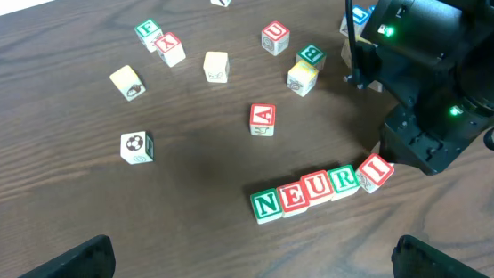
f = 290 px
Distance from the claw tips to the cube located at (263, 110) is estimated at 0.28 meters.
The lateral correction needed for the green block located at (264, 200) is to the right.
Ignoring sideways offset, the green block located at (264, 200) is ahead of the fingertips along the tool axis by 0.19 meters.
